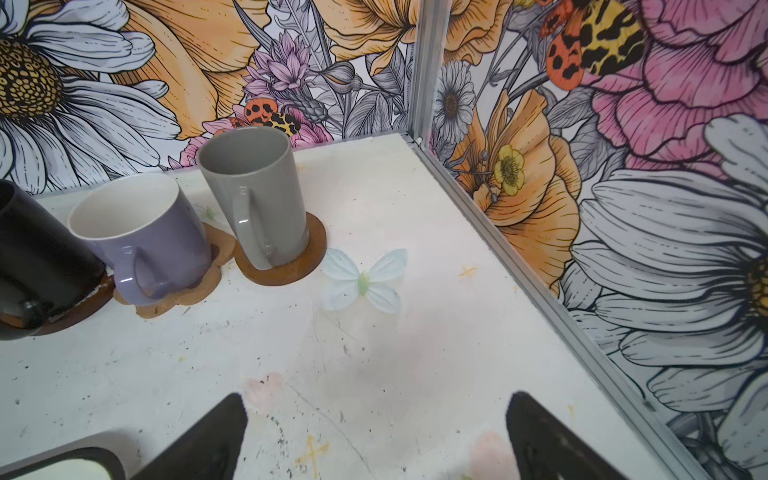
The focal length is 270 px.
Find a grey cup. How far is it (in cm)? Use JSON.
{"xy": [246, 162], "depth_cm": 27.9}
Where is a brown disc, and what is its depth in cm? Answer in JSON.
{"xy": [281, 275], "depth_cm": 30.4}
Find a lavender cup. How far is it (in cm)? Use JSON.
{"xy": [161, 234], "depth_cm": 24.0}
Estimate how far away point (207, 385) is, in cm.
24.0
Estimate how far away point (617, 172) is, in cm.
25.6
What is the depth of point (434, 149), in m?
0.559
